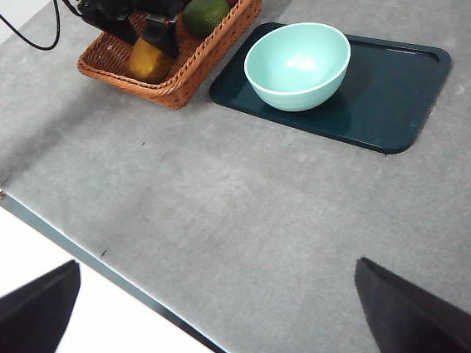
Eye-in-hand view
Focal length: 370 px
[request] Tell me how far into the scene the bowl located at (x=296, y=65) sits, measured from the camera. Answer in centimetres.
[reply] 48.3
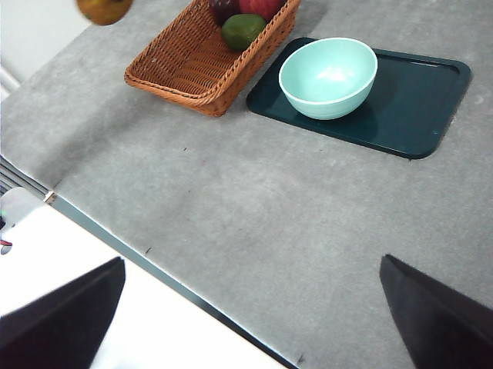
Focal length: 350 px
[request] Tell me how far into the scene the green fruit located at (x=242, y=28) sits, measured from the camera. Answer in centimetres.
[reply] 53.4
